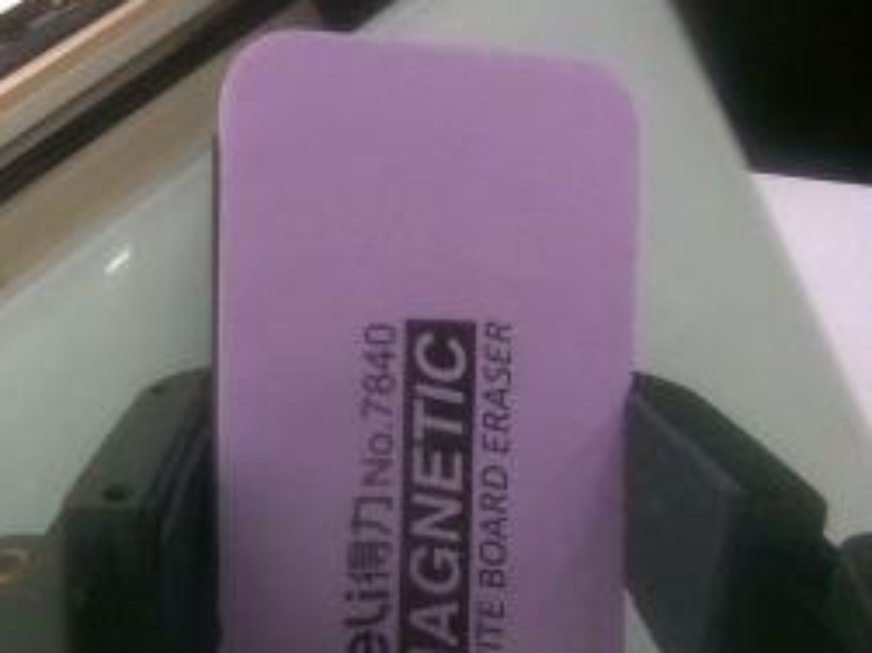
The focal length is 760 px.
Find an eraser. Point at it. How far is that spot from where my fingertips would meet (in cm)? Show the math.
Where the fingertips would meet: pixel (401, 429), depth: about 11.4 cm
Eraser: pixel (432, 161), depth: about 8.0 cm
Forward = object depth - fingertip depth = 8.0 - 11.4 = -3.4 cm
Right of the fingertips: about 0.0 cm
Down from the fingertips: about -3.0 cm
Distance = sqrt(forward^2 + right^2 + down^2) = sqrt((-3.4)^2 + 0.0^2 + (-3.0)^2) = 4.5 cm
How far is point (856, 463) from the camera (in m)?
0.177
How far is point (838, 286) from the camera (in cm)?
40.7
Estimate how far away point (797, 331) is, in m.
0.164
